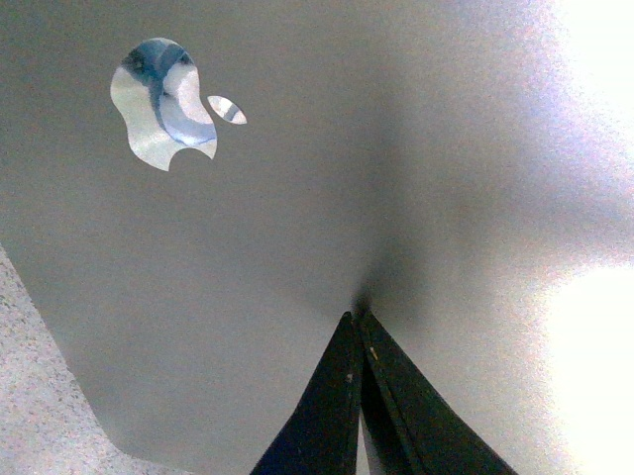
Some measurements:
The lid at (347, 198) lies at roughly 3.5 in from the camera.
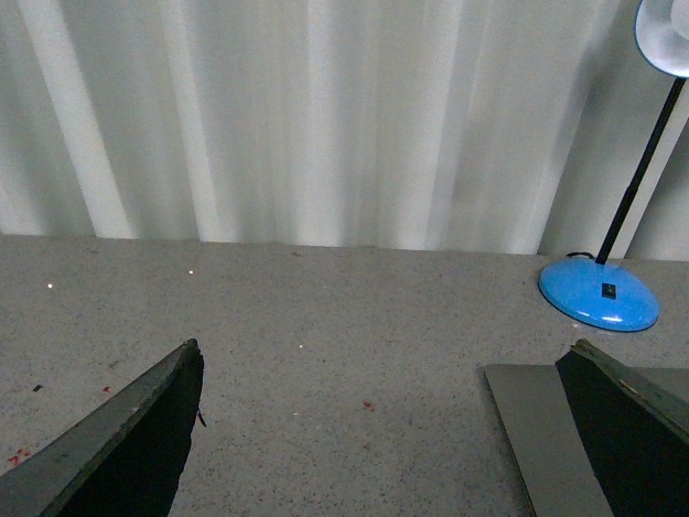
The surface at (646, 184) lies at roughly 22.2 in from the camera.
